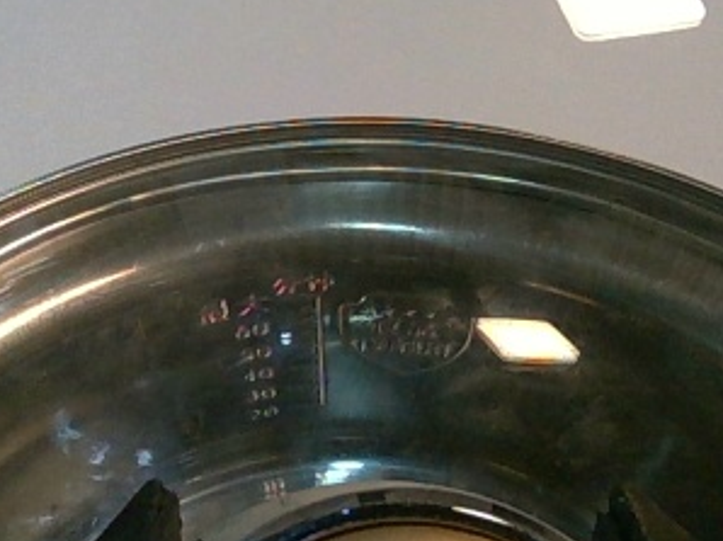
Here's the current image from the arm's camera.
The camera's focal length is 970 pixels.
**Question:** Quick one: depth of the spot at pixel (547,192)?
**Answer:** I'd say 189 mm.

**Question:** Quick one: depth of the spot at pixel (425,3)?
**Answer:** I'd say 436 mm.

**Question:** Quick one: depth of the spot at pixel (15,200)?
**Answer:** I'd say 174 mm.

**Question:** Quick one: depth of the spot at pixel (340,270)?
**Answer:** I'd say 189 mm.

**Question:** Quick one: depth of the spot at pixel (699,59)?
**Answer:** I'd say 414 mm.

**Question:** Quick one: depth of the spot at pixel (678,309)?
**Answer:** I'd say 184 mm.

